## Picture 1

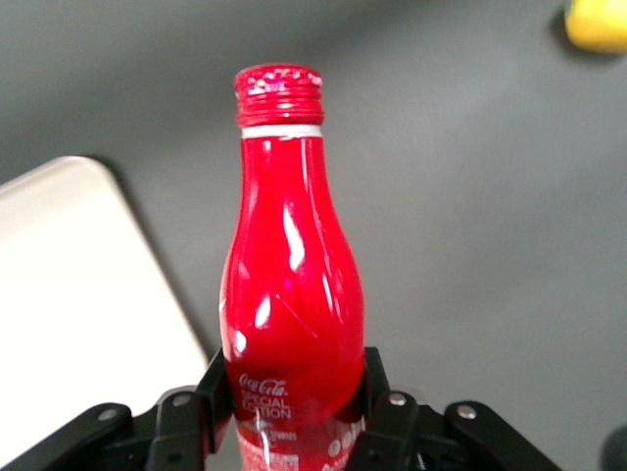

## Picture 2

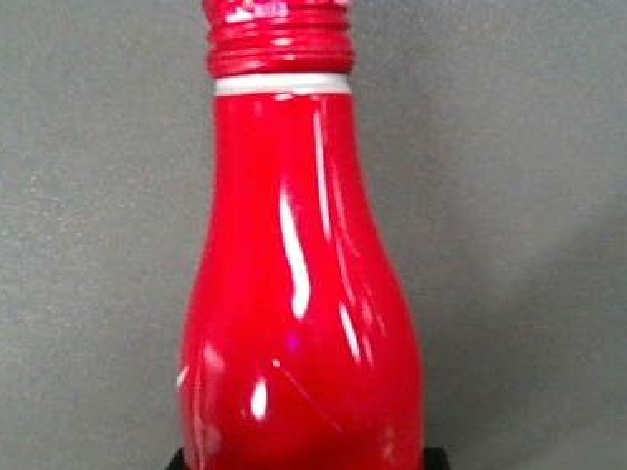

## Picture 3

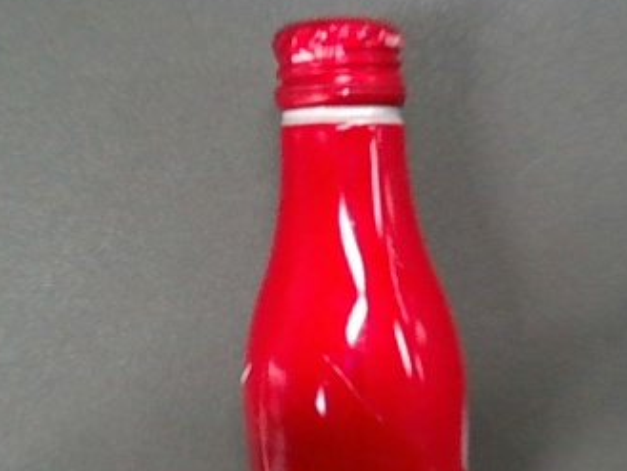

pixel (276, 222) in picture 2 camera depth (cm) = 11.4
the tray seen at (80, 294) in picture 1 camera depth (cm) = 38.3
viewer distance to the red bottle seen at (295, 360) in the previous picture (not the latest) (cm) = 11.2
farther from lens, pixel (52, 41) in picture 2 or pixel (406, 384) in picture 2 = pixel (52, 41) in picture 2
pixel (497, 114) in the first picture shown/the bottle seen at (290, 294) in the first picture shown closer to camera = bottle seen at (290, 294) in the first picture shown
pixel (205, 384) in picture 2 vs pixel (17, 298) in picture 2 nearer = pixel (205, 384) in picture 2
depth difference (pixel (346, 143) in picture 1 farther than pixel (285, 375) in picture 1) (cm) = 26.2
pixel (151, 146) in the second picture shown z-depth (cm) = 15.0
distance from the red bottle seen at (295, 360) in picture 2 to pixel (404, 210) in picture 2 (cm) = 5.2
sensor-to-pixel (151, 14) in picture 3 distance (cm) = 18.5
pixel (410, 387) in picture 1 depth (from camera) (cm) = 39.9
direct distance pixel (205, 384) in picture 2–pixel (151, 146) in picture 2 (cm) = 6.1
